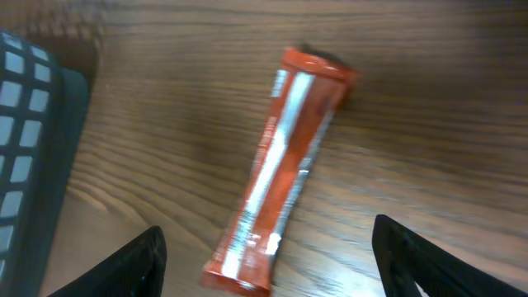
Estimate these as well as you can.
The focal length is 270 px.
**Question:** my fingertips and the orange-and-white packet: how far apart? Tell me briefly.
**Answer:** Close to 11.7 cm.

